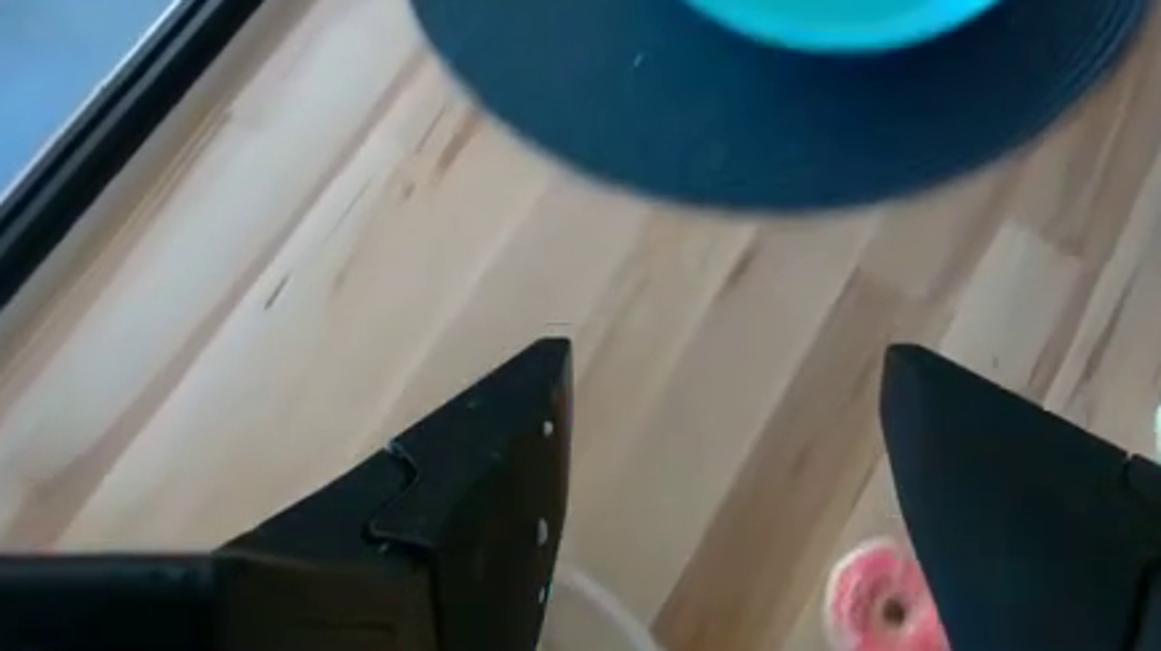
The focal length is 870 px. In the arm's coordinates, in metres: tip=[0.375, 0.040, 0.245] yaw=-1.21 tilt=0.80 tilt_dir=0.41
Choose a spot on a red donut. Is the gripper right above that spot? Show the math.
Red donut: pixel (887, 641)
Where the gripper would land: (729, 567)
Gap right in the image ~ 0.054 m
Gap up in the image ~ -0.026 m
Image right, in the arm's axes = (cos(yaw), sin(yaw)) = (cos(-1.21), sin(-1.21)) = (0.353, -0.936)
Image up, in the arm's axes = (-sin(yaw), cos(yaw)) = (0.936, 0.353)
Move = gap right * image right + gap up * image up = 0.054 * (0.353, -0.936) + (-0.026) * (0.936, 0.353) = (-0.005, -0.060) m
Target = tip + move = (0.375, 0.040) + (-0.005, -0.060) = (0.370, -0.020) m
Distance to move = sqrt((-0.005)**2 + (-0.060)**2) = 0.060 m
Lined up (within 0.02 m)? 0.060 >= 0.02, so no
